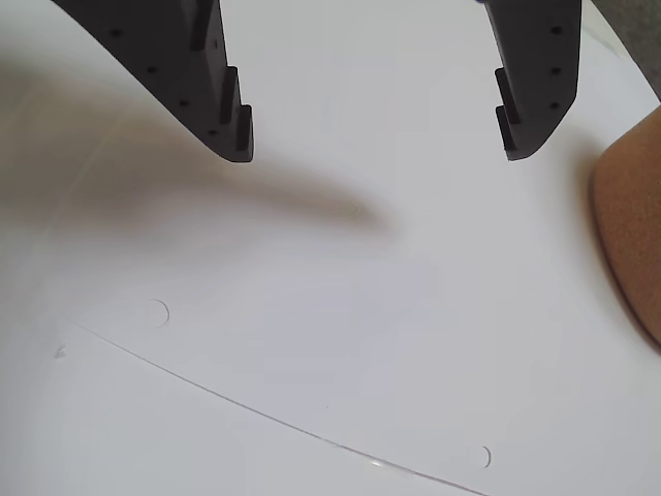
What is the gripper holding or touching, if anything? Nothing; the jaws are empty.
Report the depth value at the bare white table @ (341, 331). 14 cm.
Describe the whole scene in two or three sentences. The view looks down on a smooth white surface with a thin curved line and a few small marks on it. Two dark jaws reach in from the top, and a soft shadow falls across the left side. Part of a rounded orange-brown object shows at the right edge, with a patch of dark grey in the top right corner.
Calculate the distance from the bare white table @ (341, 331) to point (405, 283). 5 cm.
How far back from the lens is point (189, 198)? 14 cm.
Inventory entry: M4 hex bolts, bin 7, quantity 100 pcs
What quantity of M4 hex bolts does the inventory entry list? The entry lists 100 pcs.
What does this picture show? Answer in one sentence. Two dark gripper jaws are open above a white surface, with part of an orange-brown object at the right edge.
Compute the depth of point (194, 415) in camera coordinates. 11 cm.
